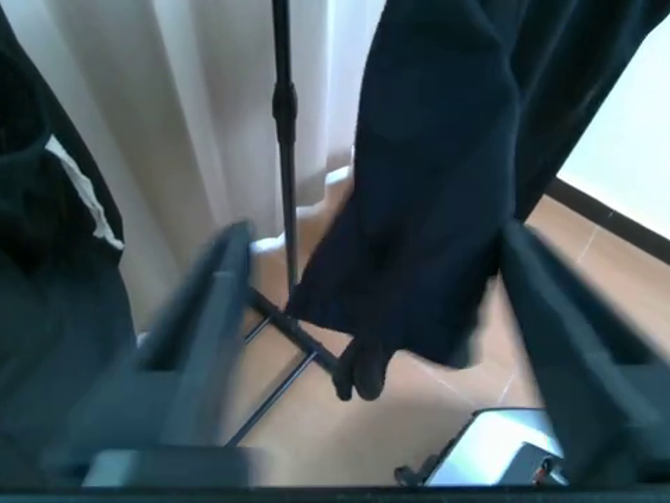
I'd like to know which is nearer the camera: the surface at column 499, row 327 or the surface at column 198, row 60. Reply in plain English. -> The surface at column 198, row 60 sits closer.
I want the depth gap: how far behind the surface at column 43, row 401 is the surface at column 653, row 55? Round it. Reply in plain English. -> The surface at column 653, row 55 sits 85cm further back.
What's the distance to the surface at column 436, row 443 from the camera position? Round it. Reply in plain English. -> The camera is 113cm from the surface at column 436, row 443.
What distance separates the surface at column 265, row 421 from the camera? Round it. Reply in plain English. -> 115cm or so.
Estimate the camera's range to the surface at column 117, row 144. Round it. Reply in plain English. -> I'd say 80cm.
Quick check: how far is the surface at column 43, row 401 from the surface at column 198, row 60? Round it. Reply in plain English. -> 60cm
